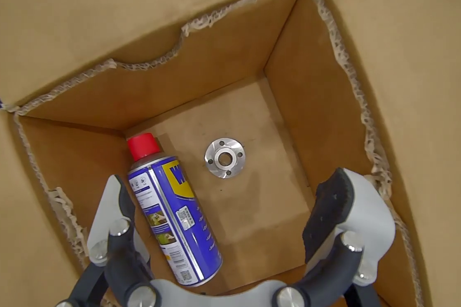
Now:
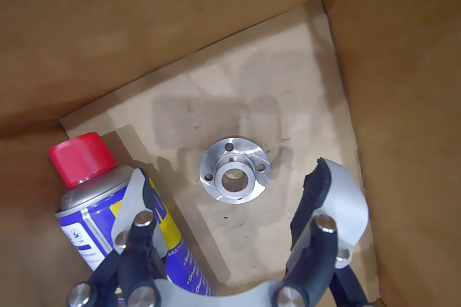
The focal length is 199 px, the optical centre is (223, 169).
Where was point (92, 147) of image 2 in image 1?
[148, 140]
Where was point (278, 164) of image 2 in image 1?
[249, 153]
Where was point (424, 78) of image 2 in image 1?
[297, 99]
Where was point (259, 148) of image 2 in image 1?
[238, 144]
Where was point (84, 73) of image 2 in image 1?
[156, 102]
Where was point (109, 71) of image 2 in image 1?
[164, 102]
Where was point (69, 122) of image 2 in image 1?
[129, 132]
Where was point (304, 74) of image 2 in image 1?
[259, 105]
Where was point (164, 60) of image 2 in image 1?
[188, 99]
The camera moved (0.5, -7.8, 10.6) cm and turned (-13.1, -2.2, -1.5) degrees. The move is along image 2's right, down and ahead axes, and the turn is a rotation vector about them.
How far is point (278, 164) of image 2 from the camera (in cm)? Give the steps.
Same point in image 1: (249, 153)
Lens distortion: small
With the camera's turn undone = (249, 153) rotated by (13.1, 2.2, 1.5) degrees = (259, 106)
Parallax in y = 106 - 164 = -58 px
Pixels from centre = 106 - 169 = -63 px
Depth = (focal length · move down - pixels from centre · move ahead) / parallax = (199 · (-7.8) - (-63) · 10.6) / (-58) = (-1552.2 - (-667.8)) / (-58) = -884.4 / (-58) = 15.2 cm
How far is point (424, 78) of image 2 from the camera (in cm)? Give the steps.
Same point in image 1: (297, 99)
Lens distortion: too large to triangulate
Depth ≈ 7.3 cm
